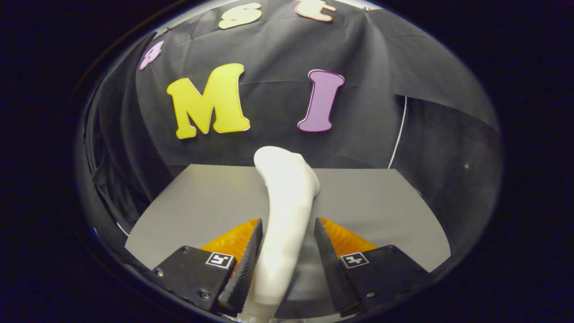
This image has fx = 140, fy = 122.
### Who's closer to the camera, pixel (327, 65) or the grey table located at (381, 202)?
grey table located at (381, 202)

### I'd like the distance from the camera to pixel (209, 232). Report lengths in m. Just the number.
0.133

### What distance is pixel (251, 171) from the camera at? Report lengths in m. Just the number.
0.265

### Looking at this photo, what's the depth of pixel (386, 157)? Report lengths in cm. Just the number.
58.6

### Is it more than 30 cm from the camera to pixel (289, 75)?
Yes.

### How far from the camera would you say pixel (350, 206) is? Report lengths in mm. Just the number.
176

